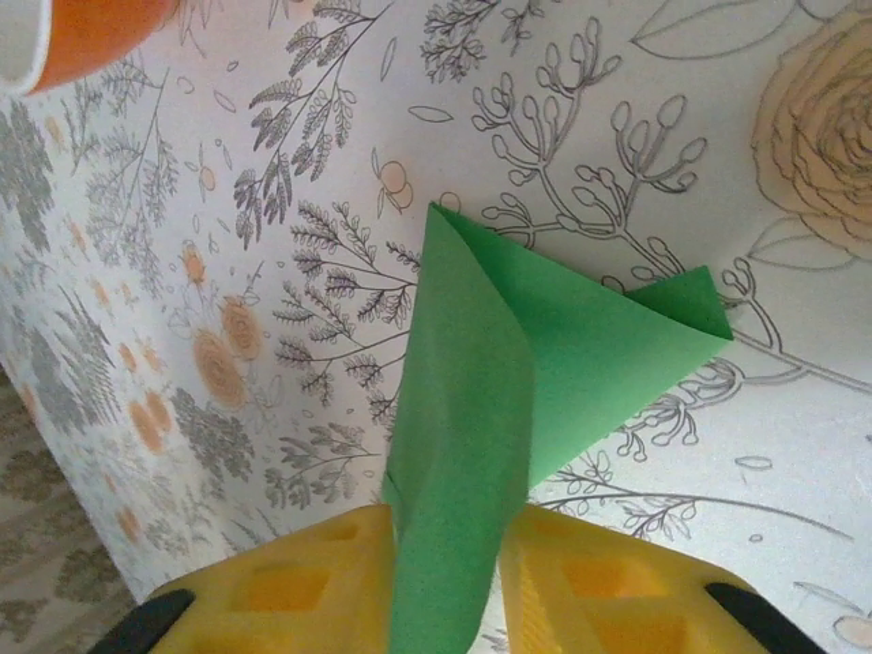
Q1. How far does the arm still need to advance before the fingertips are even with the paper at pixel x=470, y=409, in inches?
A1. 1.2

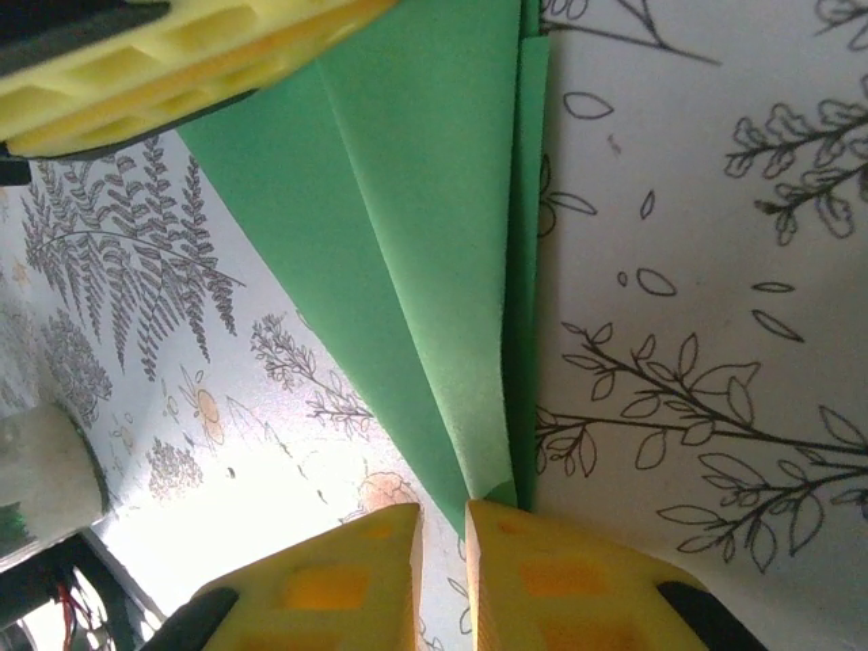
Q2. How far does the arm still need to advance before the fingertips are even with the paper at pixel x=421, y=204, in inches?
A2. 0.4

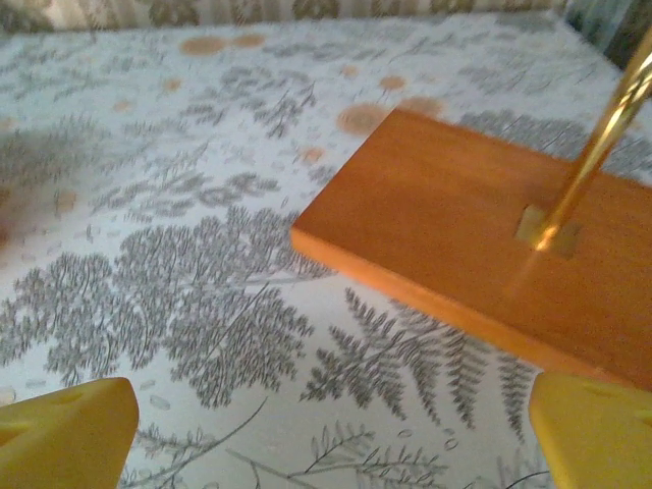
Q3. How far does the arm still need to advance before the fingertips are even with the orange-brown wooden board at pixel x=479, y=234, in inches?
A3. 4.0

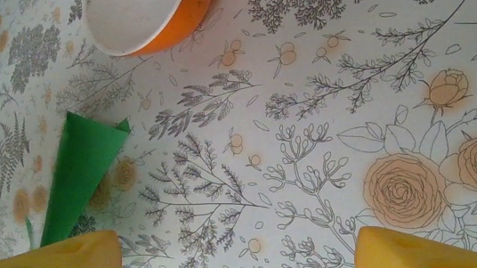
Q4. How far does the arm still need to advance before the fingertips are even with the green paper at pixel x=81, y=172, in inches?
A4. 8.3

